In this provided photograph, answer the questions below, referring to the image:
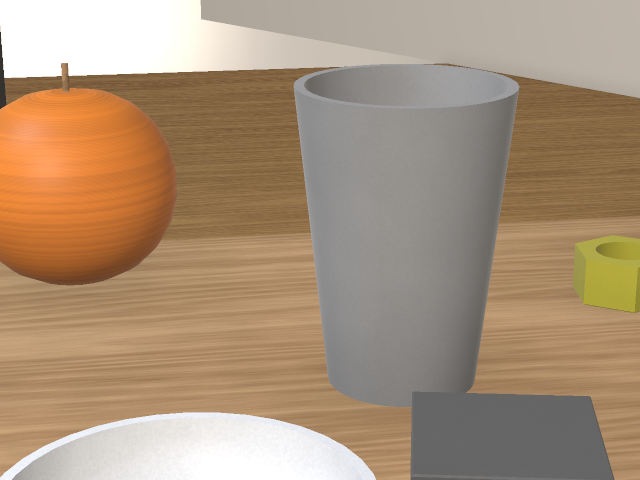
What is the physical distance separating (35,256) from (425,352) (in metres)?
0.16

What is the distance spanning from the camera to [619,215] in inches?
116.04

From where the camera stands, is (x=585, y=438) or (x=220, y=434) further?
(x=220, y=434)

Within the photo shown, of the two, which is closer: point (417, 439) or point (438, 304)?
point (417, 439)

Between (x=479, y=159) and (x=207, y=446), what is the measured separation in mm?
110

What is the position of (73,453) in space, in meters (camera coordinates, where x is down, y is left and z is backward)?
(0.052, 0.060, -0.323)

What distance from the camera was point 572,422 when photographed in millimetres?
292

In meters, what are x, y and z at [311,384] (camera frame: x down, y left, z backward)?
(0.045, 0.003, -0.411)

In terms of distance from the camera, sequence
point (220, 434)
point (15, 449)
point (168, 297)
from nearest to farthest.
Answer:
point (220, 434), point (15, 449), point (168, 297)

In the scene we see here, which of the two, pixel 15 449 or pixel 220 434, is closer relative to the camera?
pixel 220 434

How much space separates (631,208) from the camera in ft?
9.84

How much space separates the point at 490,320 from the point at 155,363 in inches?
4.63

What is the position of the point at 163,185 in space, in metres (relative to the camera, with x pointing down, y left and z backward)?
(-0.020, 0.057, -0.481)

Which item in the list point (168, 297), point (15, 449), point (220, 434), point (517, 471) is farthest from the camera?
point (168, 297)

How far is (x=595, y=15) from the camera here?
13.744 ft

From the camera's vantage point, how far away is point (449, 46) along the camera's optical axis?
467.6 centimetres

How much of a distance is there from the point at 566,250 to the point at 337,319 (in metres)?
0.17

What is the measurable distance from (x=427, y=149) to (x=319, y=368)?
0.09 m

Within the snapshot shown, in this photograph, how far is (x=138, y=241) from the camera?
1.565 ft

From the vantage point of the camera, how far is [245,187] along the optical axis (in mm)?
3177

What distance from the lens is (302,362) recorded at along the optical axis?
1.402 ft

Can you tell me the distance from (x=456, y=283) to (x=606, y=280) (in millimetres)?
106

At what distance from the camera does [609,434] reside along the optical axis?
37.7cm
